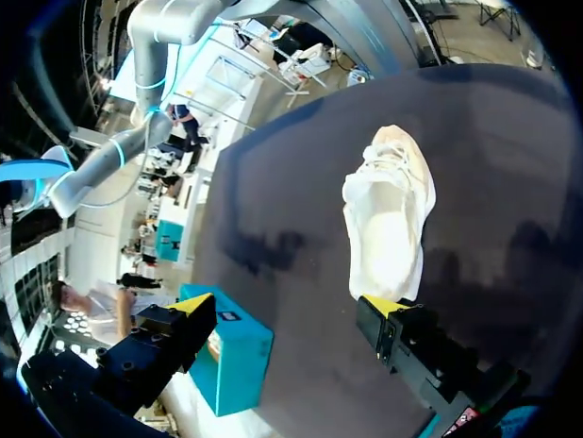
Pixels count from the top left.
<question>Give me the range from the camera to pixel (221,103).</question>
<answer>315.0 centimeters.</answer>
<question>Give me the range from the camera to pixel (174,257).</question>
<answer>131.0 centimeters.</answer>
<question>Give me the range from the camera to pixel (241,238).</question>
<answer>61.8 centimeters.</answer>
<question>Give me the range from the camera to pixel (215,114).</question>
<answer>355.0 centimeters.</answer>
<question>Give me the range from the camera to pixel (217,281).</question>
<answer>68.0 centimeters.</answer>
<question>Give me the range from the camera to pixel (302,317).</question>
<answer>38.4 centimeters.</answer>
